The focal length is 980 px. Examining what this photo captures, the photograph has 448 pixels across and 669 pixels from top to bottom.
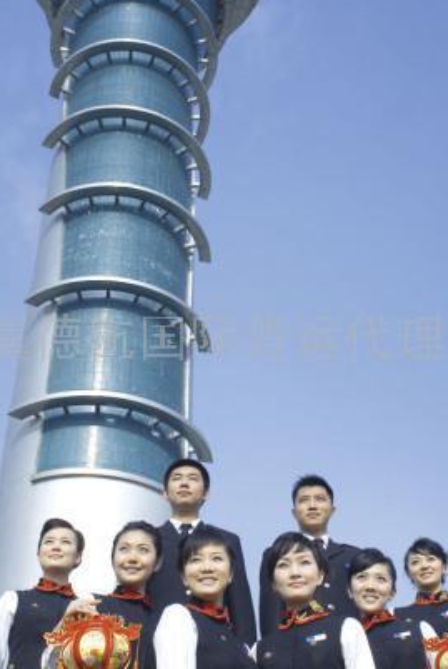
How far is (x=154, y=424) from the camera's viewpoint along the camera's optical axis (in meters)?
22.9

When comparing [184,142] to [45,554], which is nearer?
[45,554]

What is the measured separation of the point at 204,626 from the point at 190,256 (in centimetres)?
2197

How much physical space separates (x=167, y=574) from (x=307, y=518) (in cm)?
115

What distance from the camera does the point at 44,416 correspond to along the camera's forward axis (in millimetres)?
22516

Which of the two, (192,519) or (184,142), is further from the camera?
(184,142)

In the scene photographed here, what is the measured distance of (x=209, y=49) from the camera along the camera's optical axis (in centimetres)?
3039

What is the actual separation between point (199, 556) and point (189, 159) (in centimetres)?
2326

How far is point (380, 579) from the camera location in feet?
19.1

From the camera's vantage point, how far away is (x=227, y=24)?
3389 cm

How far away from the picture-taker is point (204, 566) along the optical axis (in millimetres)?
4979

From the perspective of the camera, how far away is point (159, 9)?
2907cm

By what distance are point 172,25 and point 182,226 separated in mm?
6858

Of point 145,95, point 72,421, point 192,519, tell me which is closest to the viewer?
point 192,519

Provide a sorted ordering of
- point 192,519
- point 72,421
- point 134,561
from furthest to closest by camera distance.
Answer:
point 72,421
point 192,519
point 134,561

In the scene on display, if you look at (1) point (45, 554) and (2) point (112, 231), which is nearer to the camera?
(1) point (45, 554)

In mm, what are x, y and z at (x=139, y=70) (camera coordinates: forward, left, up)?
(27318, 2350, 7279)

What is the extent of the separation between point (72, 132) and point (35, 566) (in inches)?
482

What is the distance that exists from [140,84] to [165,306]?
6.67 metres

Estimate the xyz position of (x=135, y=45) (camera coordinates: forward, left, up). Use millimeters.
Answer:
(27305, 2439, 7962)

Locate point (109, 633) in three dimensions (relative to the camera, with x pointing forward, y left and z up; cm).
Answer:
(472, 56, -145)

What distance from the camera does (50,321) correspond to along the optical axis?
23.9 meters

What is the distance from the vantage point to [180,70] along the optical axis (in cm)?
2813
